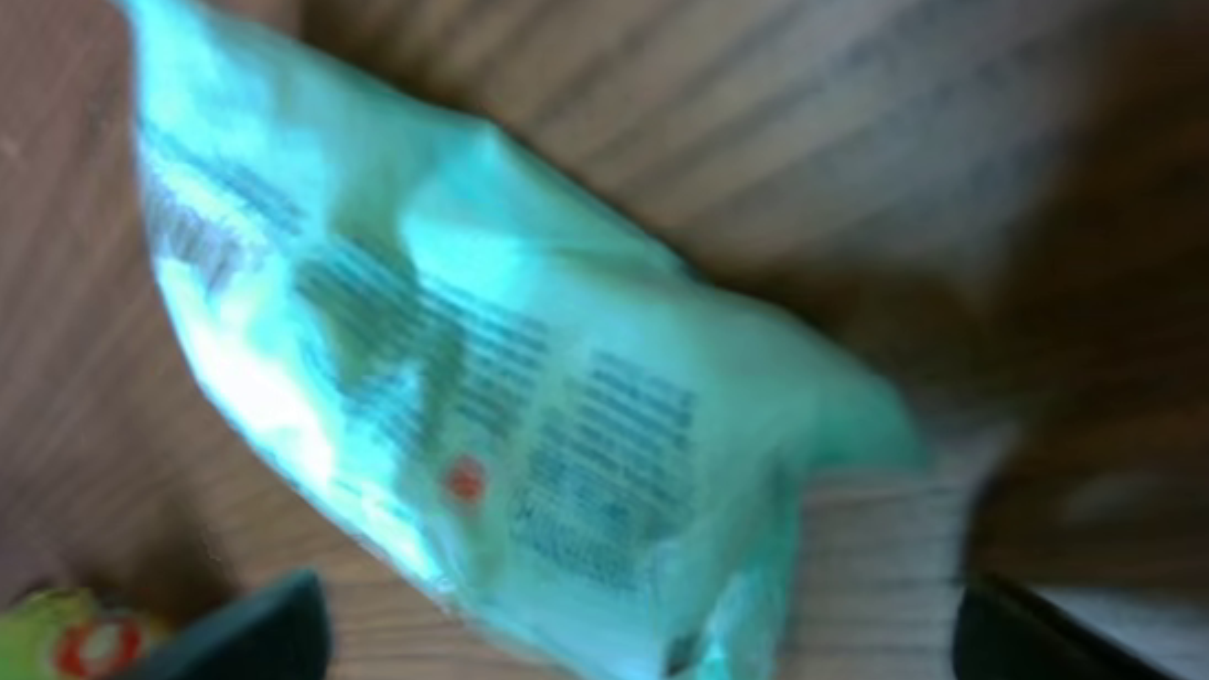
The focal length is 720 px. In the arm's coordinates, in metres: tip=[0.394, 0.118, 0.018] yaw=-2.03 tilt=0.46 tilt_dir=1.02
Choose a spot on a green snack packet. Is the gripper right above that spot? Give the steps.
Green snack packet: at (559, 418)
Spot straight below the gripper: (636, 608)
Offset right in the picture ≈ -0.014 m
Offset up in the picture ≈ 0.023 m
Picture right, in the arm's axes = (cos(yaw), sin(yaw)) = (cos(-2.03), sin(-2.03)) = (-0.443, -0.896)
Picture up, in the arm's axes = (-sin(yaw), cos(yaw)) = (0.896, -0.443)
Move = offset right × picture right + offset up × picture up = -0.014 × (-0.443, -0.896) + 0.023 × (0.896, -0.443) = (0.027, 0.002) m
New position = tip + move = (0.394, 0.118) + (0.027, 0.002) = (0.421, 0.120) m
Distance to move = √(0.027² + 0.002²) = 0.027 m
Lined up (within 0.02 m)? 0.027 ≥ 0.02, so no
